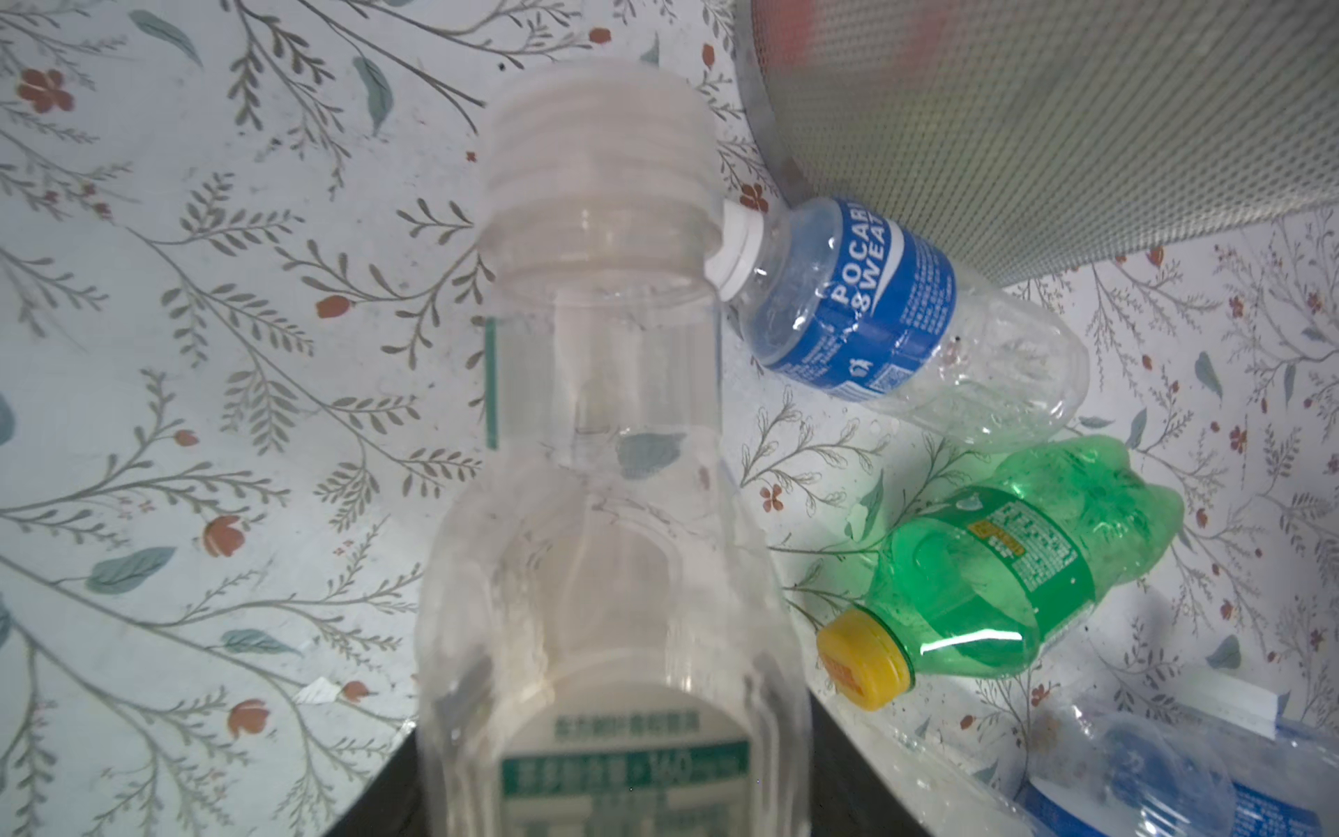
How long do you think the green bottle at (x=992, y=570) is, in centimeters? 14.9 centimeters.
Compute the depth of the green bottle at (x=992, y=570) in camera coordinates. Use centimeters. 16.9 centimeters.
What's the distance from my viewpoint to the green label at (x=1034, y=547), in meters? 0.170 meters.
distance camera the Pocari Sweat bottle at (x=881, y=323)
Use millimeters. 153 millimeters.
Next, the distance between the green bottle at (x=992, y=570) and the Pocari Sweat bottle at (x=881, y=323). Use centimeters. 9.6 centimeters.
